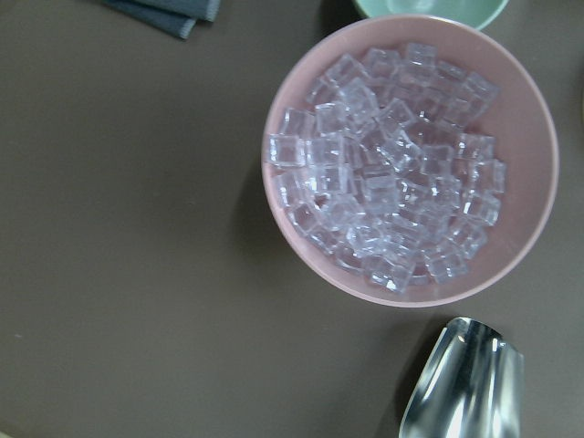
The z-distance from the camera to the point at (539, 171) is 11.4 in.
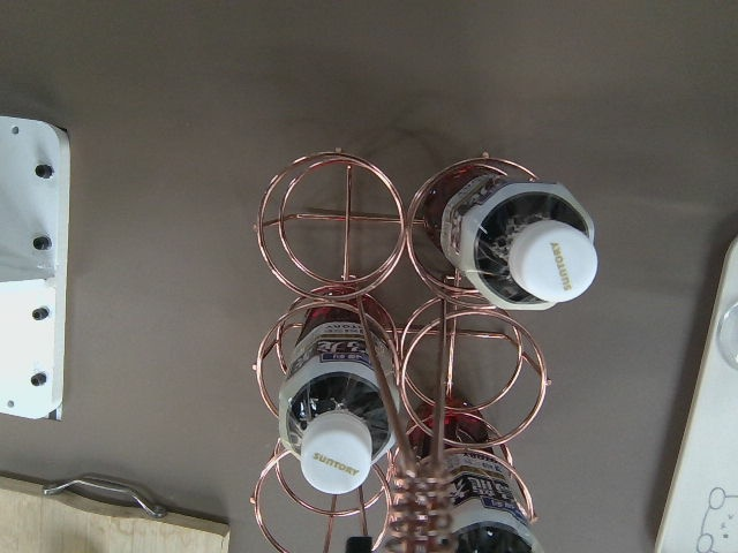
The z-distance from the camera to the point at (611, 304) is 16.4 in.
